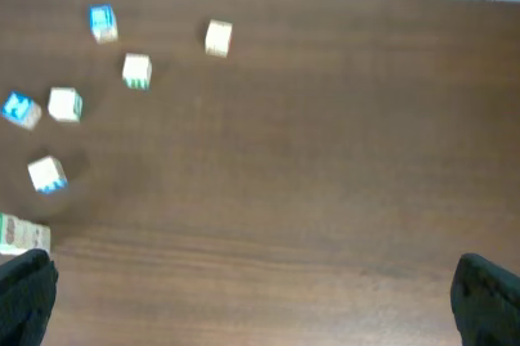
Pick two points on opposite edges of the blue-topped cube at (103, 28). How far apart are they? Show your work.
True span: about 4.9 cm
Endpoints: (99, 6), (106, 41)
Span in pixels = sqrt((106 - 99)^2 + (41 - 6)^2) = 36 px
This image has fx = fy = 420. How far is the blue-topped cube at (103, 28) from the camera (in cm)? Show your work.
Depth = focal length * true span / span in pixels = 420 * 4.9 / 36 = 57.2 cm
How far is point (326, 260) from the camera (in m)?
0.510
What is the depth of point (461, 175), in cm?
55.7
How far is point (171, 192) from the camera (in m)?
0.527
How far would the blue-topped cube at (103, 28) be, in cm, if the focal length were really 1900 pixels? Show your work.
Depth = focal length * true span / span in pixels = 1900 * 4.9 / 36 = 258.6 cm
